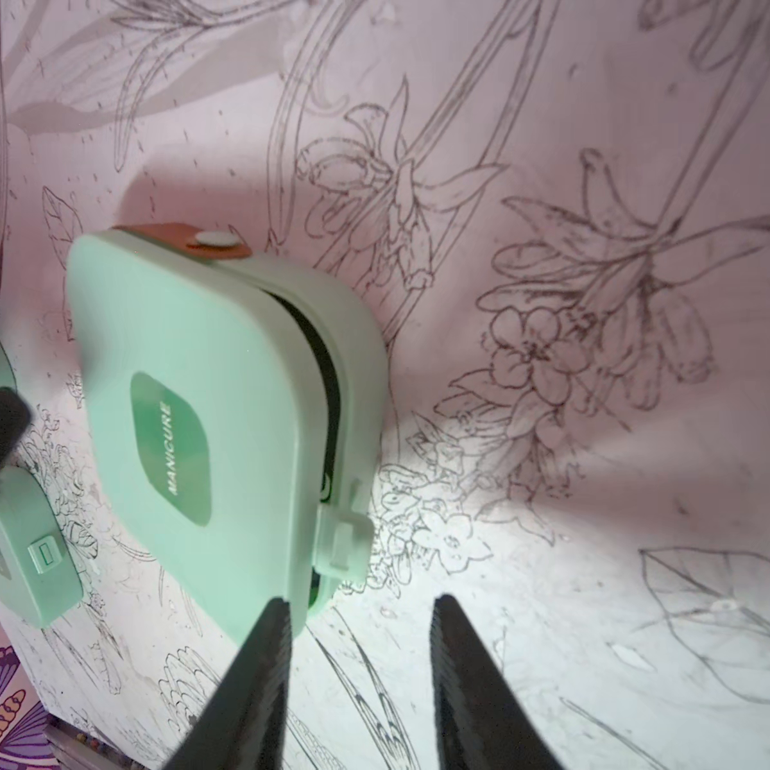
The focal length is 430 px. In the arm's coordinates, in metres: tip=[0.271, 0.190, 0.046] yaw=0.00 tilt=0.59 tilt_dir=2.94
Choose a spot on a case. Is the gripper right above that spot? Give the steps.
Case: at (208, 374)
Spot straight below the gripper: (435, 525)
Gap right in the image: about -0.049 m
Gap up in the image: about 0.043 m
Image right, in the arm's axes = (cos(yaw), sin(yaw)) = (cos(0.00), sin(0.00)) = (1.000, 0.000)
Image up, in the arm's axes = (-sin(yaw), cos(yaw)) = (0.000, 1.000)
Move = gap right * image right + gap up * image up = -0.049 * (1.000, 0.000) + 0.043 * (0.000, 1.000) = (-0.049, 0.043) m
New position = tip + move = (0.271, 0.190) + (-0.049, 0.043) = (0.222, 0.233) m
Distance to move = sqrt((-0.049)^2 + 0.043^2) = 0.065 m
Lined up (within 0.02 m)? 0.065 >= 0.02, so no
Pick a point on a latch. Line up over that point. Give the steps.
Latch: at (340, 534)
Spot straight below the gripper: (435, 525)
Gap right in the image: about -0.013 m
Gap up in the image: about 0.009 m (as if seen from straight overhead; perspective puts the point's pixel below the landing spot)
Image right, in the arm's axes = (cos(yaw), sin(yaw)) = (cos(0.00), sin(0.00)) = (1.000, 0.000)
Image up, in the arm's axes = (-sin(yaw), cos(yaw)) = (0.000, 1.000)
Move = gap right * image right + gap up * image up = -0.013 * (1.000, 0.000) + 0.009 * (0.000, 1.000) = (-0.013, 0.009) m
New position = tip + move = (0.271, 0.190) + (-0.013, 0.009) = (0.258, 0.199) m
Distance to move = sqrt((-0.013)^2 + 0.009^2) = 0.016 m
Lined up before moving (within 0.02 m)? 0.016 < 0.02, so yes
